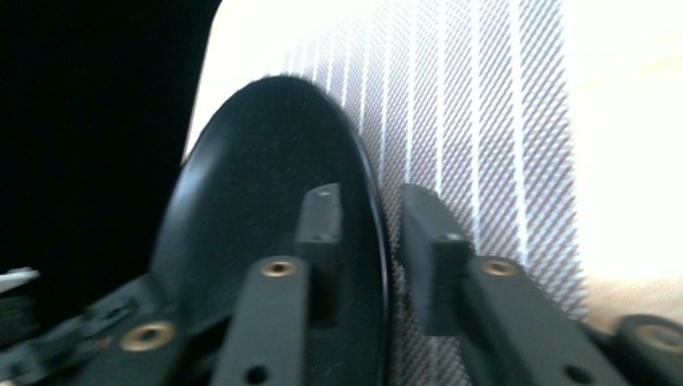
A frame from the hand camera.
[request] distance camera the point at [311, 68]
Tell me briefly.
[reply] Looks like 7.4 in.
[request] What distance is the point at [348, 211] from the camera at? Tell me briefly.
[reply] It's about 4.4 in away.
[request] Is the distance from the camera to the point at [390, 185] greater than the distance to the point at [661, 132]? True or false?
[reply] True.
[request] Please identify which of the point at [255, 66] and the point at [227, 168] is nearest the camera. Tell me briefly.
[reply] Pretty sure it's the point at [227, 168].
